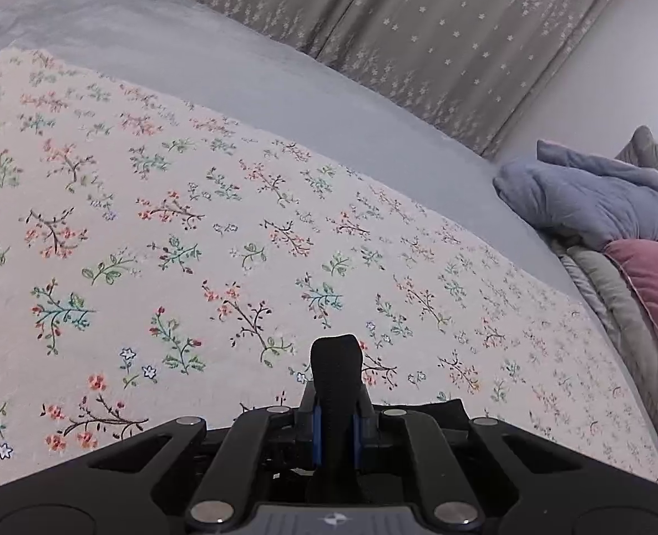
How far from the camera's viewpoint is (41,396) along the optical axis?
0.169 metres

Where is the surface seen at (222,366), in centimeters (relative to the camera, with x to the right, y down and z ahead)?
(-6.7, 6.1, 24.7)

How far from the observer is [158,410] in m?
0.203

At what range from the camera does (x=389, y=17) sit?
6.072 feet

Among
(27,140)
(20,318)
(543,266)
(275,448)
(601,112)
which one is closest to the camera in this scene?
(275,448)

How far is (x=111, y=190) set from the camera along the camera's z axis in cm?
30.1

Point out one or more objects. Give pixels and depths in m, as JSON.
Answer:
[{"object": "floral sheet", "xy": [137, 228], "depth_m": 0.290}, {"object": "bed", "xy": [248, 67], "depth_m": 0.735}]

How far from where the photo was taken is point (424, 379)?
1.100 feet

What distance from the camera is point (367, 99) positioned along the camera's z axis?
1104 millimetres

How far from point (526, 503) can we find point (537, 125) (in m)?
2.492

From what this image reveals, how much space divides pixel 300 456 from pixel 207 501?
3.6 cm

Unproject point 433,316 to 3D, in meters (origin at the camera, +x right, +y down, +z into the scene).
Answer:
(0.107, 0.049, 0.416)

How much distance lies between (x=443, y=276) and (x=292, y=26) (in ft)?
6.127

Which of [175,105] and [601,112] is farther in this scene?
[601,112]

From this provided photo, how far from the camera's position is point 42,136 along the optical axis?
0.295 meters

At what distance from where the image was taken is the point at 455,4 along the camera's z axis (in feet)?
5.892

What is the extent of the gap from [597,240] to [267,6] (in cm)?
181.4

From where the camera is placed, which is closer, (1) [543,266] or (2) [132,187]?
(2) [132,187]
